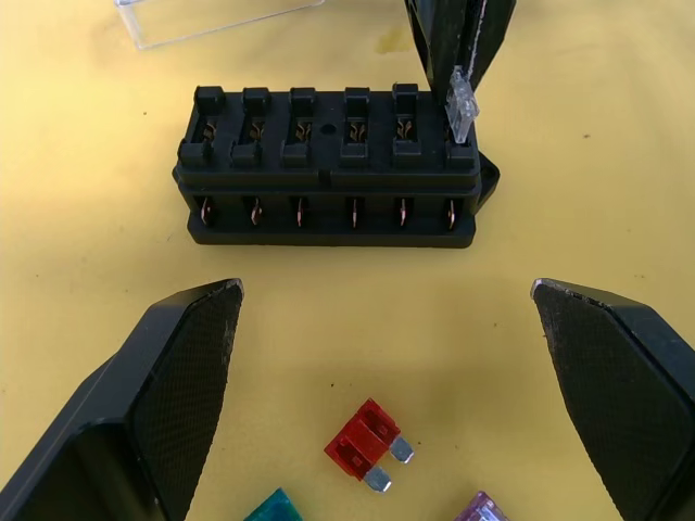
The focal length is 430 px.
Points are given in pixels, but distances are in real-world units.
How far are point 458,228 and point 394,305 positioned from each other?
0.033 m

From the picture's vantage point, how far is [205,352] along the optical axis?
0.079 metres

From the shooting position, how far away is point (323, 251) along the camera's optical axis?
0.503 feet

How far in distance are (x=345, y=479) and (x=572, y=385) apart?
69mm

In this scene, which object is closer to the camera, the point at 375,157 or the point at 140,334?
the point at 140,334

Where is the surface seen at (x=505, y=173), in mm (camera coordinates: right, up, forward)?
(61, 33, 165)

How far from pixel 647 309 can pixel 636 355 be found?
11mm

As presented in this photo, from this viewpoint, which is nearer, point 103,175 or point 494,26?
point 494,26

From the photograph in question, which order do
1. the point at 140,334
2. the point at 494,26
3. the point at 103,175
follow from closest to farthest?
the point at 140,334, the point at 494,26, the point at 103,175

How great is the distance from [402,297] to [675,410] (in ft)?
0.294

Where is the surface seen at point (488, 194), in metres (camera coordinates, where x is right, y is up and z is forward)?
(0.051, 0.023, 0.156)

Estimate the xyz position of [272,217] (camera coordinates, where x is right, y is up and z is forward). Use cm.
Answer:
(-2.6, 1.4, 14.9)

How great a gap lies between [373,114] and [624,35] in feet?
0.464

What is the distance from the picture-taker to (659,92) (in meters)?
0.180

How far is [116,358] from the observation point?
65 millimetres

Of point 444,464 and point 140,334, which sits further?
point 444,464

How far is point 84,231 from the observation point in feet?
0.510

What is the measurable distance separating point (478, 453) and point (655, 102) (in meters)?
0.163

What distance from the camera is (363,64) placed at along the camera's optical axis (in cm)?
19.2

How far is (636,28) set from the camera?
196 millimetres

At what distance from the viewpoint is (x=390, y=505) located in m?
0.117

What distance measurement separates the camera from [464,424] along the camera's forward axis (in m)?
0.125

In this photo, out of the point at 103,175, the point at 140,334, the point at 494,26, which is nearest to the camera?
the point at 140,334
